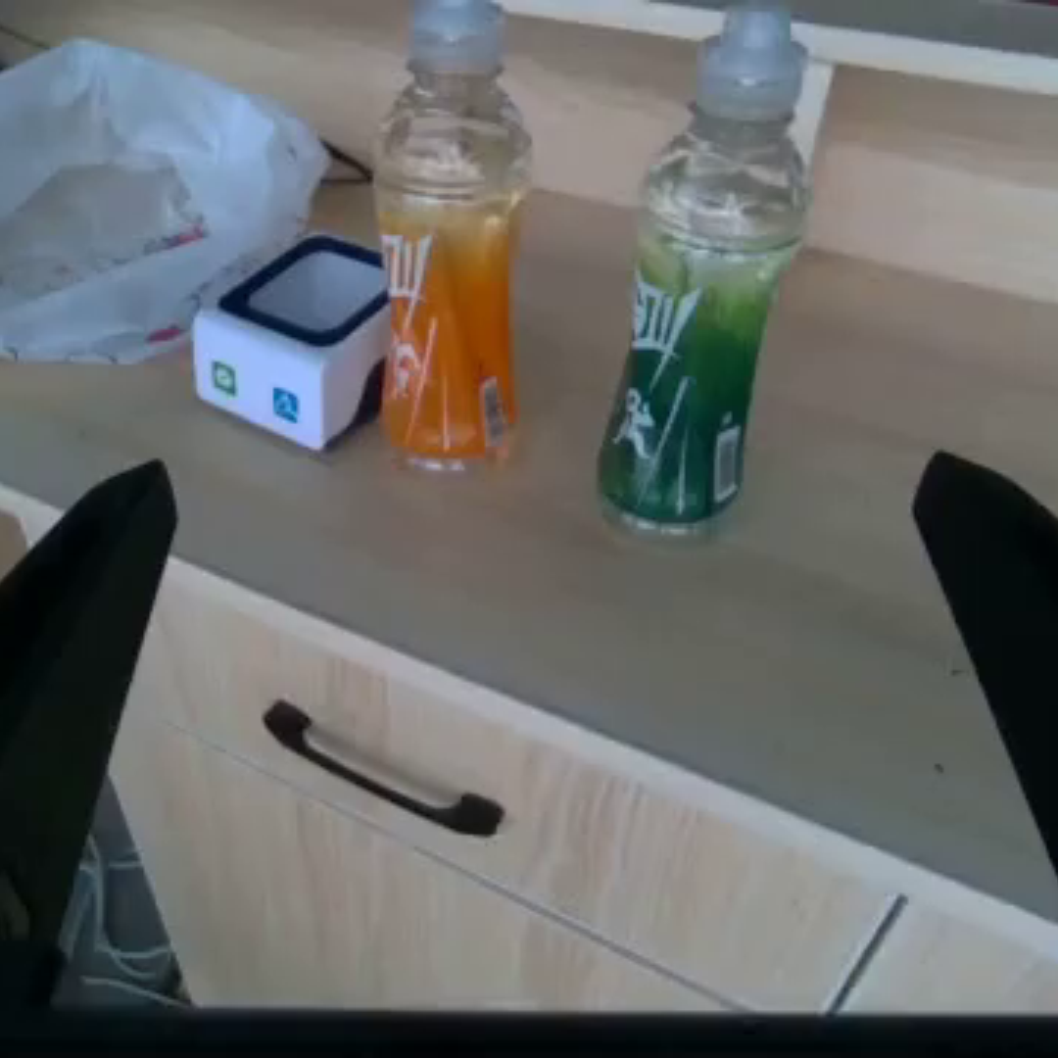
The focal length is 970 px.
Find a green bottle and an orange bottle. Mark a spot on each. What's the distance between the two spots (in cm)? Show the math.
Green bottle: at (700, 289), depth ≈ 38.9 cm
Orange bottle: at (445, 251), depth ≈ 42.5 cm
Gap across the image ≈ 10.7 cm
Depth gap = 42.5 − 38.9 = 3.6 cm
Straight-line distance = √(gap across the image² + depth gap²) = √(10.7² + 3.6²) = 11.3 cm
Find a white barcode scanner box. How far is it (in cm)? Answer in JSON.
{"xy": [289, 342], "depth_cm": 50.7}
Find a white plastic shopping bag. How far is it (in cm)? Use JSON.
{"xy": [48, 204], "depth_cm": 76.1}
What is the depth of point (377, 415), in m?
0.564
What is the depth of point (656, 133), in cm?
75.9
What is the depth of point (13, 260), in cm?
71.2
